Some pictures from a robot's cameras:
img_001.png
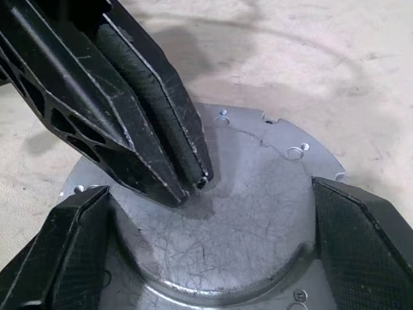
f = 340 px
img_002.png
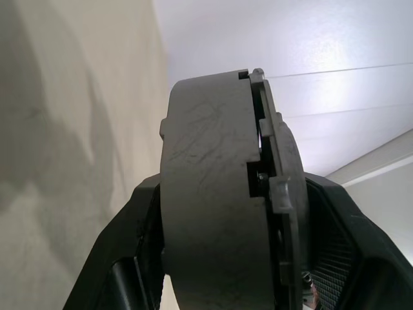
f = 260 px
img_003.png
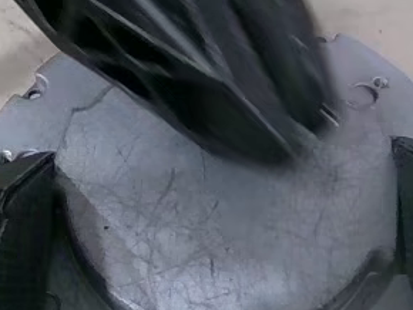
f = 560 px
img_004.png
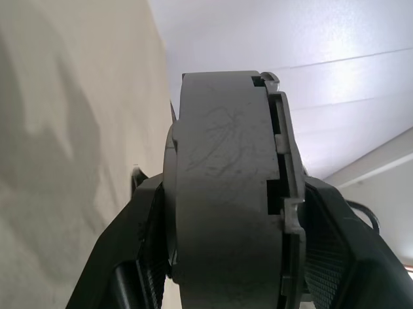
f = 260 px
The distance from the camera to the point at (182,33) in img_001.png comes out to 20.6 centimeters.
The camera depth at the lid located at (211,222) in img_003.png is 9.5 centimeters.
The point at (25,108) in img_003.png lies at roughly 10.4 centimeters from the camera.
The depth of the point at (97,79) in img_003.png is 10.3 centimeters.
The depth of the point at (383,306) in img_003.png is 9.1 centimeters.
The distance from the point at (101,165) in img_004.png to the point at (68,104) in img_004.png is 5.8 centimeters.
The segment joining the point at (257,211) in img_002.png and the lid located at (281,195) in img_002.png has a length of 0.8 centimeters.
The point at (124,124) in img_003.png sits 10.1 centimeters from the camera.
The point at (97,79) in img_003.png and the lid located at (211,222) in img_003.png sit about 3.4 centimeters from each other.
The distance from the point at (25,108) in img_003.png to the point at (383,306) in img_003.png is 7.1 centimeters.
